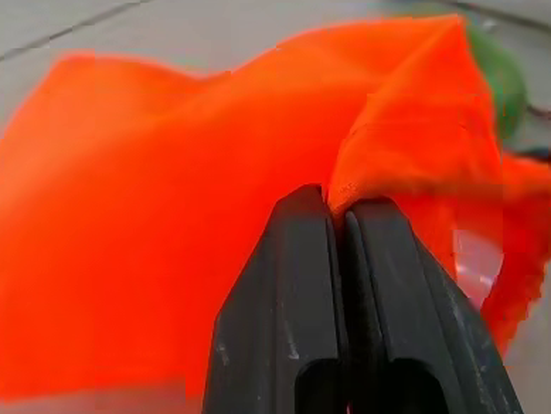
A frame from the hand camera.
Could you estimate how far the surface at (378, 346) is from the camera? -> The distance from the camera to the surface at (378, 346) is 0.063 meters.
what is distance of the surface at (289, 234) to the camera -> The estimated depth of the surface at (289, 234) from the camera is 0.076 meters.
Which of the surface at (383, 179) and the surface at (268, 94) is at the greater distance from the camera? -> Comparing the surface at (383, 179) with the surface at (268, 94), the object at greater depth is the surface at (268, 94).
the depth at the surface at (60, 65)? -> The surface at (60, 65) appears at a camera distance of 0.223 meters.
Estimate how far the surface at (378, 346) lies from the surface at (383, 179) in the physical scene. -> distance from the surface at (383, 179) to the surface at (378, 346) is roughly 0.032 meters
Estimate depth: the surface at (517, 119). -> The image puts the surface at (517, 119) at a depth of 0.230 meters.
